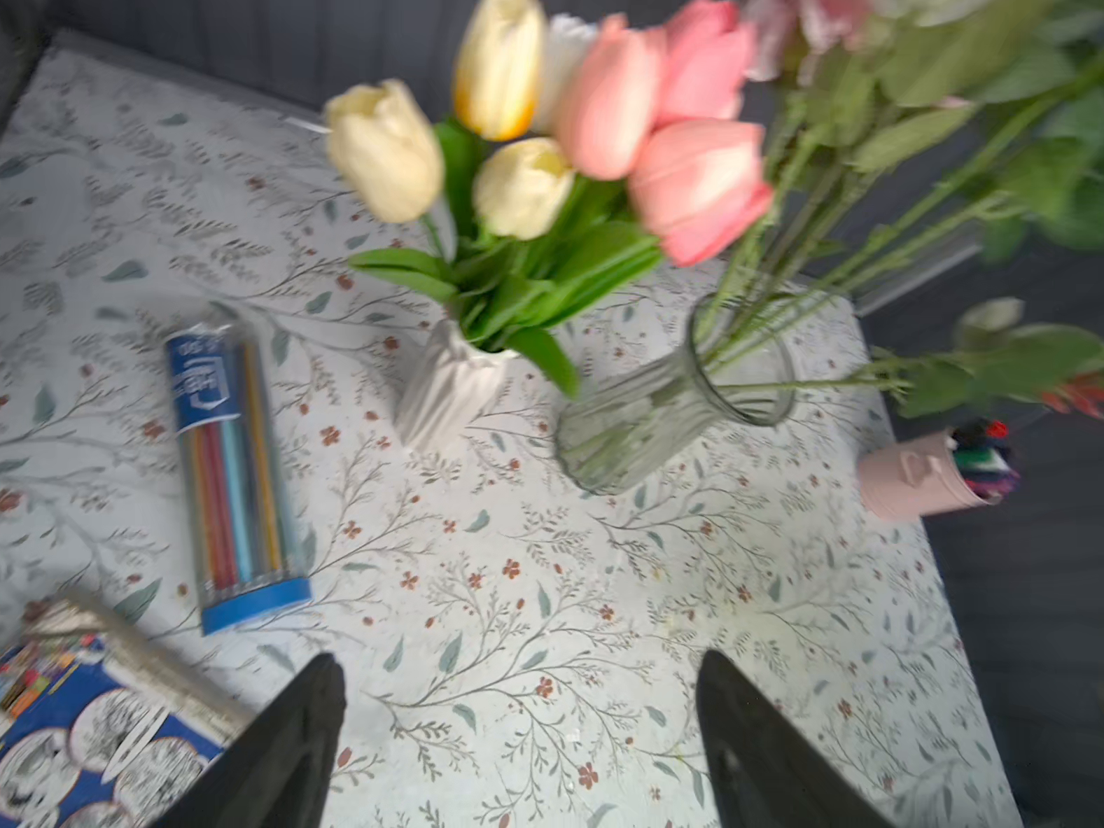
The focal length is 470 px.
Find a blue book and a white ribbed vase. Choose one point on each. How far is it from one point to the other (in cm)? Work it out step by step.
Blue book: pixel (26, 745), depth ≈ 26.1 cm
White ribbed vase: pixel (455, 388), depth ≈ 31.4 cm
Offset in the image plane ≈ 29.9 cm
Depth offset = 31.4 - 26.1 = 5.3 cm
Straight-line distance = √(offset in the image plane² + depth offset²) = √(29.9² + 5.3²) = 30.4 cm
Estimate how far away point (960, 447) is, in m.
0.58
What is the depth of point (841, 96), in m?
0.24
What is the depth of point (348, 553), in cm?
38.4
